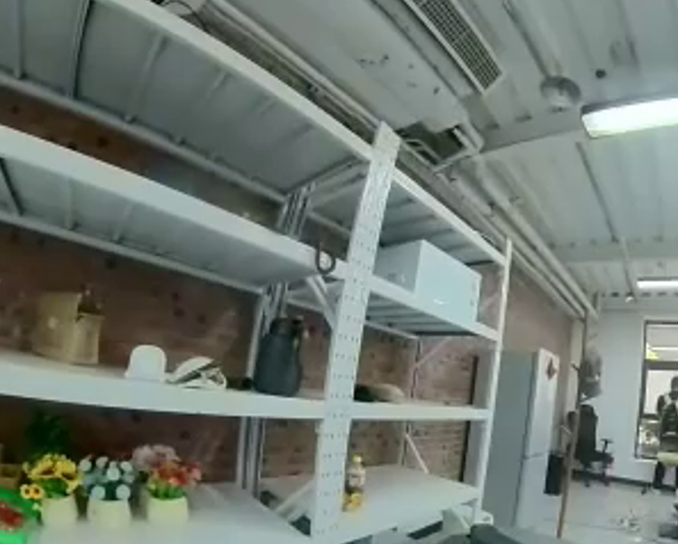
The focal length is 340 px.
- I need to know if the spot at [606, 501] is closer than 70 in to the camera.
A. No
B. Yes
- A
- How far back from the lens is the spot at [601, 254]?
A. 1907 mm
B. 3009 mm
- B
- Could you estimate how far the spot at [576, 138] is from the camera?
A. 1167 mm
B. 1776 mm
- B
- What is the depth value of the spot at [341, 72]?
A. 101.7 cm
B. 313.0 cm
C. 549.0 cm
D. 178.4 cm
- D
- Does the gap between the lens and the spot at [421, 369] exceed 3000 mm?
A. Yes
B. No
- B
